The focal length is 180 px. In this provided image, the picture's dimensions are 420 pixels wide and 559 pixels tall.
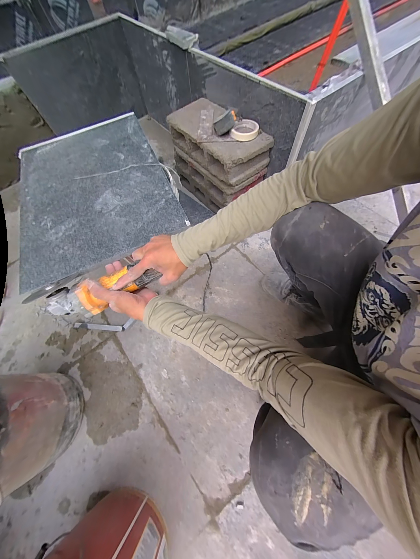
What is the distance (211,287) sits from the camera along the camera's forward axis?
72.8 centimetres

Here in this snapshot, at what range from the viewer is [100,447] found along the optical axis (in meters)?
0.55

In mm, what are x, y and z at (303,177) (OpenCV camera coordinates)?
(152, -166, 290)

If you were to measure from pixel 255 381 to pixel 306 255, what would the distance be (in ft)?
0.73

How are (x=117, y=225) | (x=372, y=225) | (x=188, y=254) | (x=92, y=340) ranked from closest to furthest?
1. (x=188, y=254)
2. (x=117, y=225)
3. (x=92, y=340)
4. (x=372, y=225)

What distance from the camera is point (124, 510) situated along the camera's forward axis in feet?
1.46

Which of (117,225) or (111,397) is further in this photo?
(111,397)

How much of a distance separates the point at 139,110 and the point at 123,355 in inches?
61.52

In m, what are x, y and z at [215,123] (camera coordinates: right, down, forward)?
(0.017, -0.528, 0.605)

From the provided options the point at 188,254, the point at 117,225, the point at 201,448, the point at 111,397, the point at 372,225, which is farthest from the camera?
the point at 372,225

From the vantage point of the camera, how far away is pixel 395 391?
0.609ft

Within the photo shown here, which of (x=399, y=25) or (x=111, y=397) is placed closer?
(x=111, y=397)

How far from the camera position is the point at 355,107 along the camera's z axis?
621mm

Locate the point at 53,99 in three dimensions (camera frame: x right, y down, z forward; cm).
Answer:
(-85.4, -98.4, 97.5)

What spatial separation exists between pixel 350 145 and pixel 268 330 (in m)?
0.56

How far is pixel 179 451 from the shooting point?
1.764 feet

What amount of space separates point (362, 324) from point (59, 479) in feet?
2.93

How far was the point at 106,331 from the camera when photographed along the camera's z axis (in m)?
0.69

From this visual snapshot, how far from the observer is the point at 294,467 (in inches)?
7.45

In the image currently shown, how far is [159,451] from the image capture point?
0.54 m

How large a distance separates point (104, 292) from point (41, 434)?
433 millimetres

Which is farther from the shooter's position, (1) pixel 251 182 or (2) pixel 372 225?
(2) pixel 372 225

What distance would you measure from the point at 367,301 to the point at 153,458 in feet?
2.31
